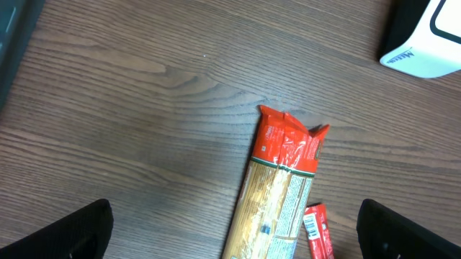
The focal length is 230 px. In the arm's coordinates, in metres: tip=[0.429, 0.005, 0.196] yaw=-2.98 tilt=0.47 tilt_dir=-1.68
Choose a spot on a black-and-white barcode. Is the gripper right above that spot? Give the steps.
Black-and-white barcode: pixel (310, 218)
Going straight down, the gripper lands at: (208, 156)
Error right in the picture ≈ 0.137 m
Error up in the picture ≈ -0.083 m
Picture right, in the arm's axes = (cos(yaw), sin(yaw)) = (cos(-2.98), sin(-2.98)) = (-0.987, -0.161)
Picture up, in the arm's axes = (-sin(yaw), cos(yaw)) = (0.161, -0.987)
Move = error right × picture right + error up × picture up = 0.137 × (-0.987, -0.161) + (-0.083) × (0.161, -0.987) = (-0.149, 0.060) m
New position = tip + move = (0.429, 0.005) + (-0.149, 0.060) = (0.280, 0.065) m
Distance to move = √((-0.149)² + 0.060²) = 0.161 m
Lined up (within 0.02 m)? 0.161 ≥ 0.02, so no
